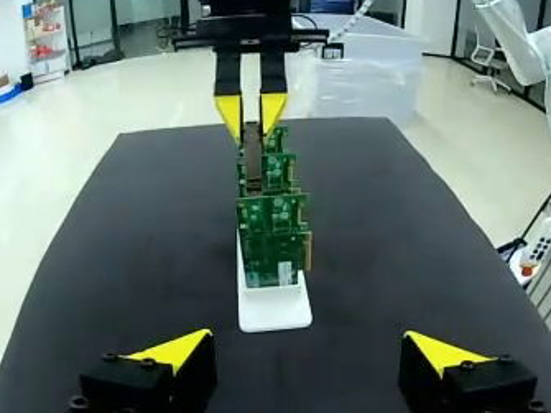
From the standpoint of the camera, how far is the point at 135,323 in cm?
36.9

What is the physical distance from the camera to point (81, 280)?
0.42m

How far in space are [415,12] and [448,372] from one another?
5.74 m

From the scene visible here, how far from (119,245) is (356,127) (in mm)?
592

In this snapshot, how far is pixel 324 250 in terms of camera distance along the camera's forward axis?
0.46 m

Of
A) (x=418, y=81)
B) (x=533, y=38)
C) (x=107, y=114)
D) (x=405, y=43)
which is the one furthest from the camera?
(x=107, y=114)

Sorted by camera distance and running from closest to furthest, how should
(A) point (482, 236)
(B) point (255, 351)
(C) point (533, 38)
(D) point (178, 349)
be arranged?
(D) point (178, 349) < (B) point (255, 351) < (A) point (482, 236) < (C) point (533, 38)

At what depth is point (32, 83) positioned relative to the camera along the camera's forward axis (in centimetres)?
469.0

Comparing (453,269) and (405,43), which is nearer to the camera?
(453,269)

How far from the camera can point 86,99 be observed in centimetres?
370.4

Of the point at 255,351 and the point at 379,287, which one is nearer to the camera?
the point at 255,351

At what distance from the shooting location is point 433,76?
13.854 ft

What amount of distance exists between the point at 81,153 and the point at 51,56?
149.23 inches

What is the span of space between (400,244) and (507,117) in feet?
12.07

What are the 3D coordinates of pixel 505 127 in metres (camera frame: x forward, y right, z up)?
(2.865, 2.294, 0.813)

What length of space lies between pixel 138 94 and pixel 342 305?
12.766ft

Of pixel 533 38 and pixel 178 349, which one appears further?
pixel 533 38

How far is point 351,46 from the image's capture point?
7.451 ft

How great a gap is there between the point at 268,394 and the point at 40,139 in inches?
142.71

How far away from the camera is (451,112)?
10.186 ft

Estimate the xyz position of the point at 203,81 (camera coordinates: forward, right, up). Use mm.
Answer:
(3829, -874, 1455)

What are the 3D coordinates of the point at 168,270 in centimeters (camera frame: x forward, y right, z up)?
(44.1, -14.3, -8.4)

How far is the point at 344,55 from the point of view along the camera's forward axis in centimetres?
229.4
